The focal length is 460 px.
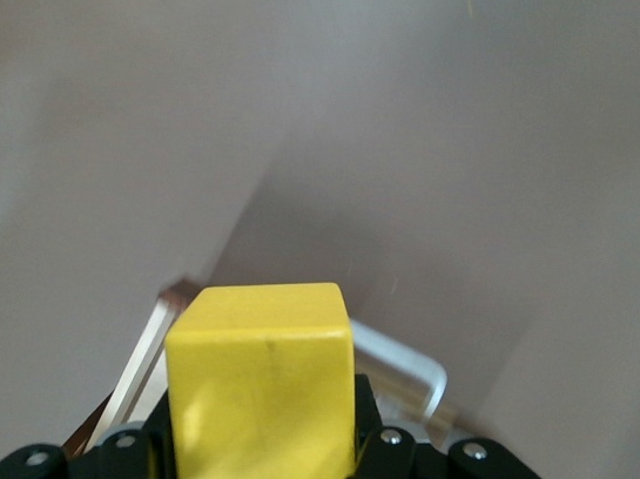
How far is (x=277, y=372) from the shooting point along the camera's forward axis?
116mm

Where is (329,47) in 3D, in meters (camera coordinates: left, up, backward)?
(-0.010, 0.210, -0.492)

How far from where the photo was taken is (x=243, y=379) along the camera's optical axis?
0.382ft

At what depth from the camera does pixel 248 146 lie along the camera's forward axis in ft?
1.66

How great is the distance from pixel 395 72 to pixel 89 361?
0.49m

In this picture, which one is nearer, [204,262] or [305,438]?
[305,438]

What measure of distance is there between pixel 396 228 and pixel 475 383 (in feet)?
0.69

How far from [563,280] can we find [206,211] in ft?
1.38

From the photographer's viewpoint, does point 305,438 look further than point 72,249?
No

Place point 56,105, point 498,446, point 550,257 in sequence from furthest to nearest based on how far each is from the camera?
point 550,257
point 56,105
point 498,446

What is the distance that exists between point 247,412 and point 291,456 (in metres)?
0.02

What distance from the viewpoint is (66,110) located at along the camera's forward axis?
1.615 ft

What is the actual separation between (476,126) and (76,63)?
44.9 cm

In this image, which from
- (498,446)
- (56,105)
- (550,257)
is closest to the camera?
(498,446)

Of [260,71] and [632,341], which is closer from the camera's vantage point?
[260,71]

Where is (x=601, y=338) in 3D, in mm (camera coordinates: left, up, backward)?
(-332, -117, -547)

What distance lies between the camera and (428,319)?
0.54 metres

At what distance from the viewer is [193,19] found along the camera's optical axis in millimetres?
483

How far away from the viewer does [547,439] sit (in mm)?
564

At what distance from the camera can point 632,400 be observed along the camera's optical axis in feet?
1.83

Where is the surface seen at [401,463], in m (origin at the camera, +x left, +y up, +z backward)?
(-0.018, -0.051, -0.105)

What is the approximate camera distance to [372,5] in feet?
1.60

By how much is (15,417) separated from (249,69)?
50.2 centimetres
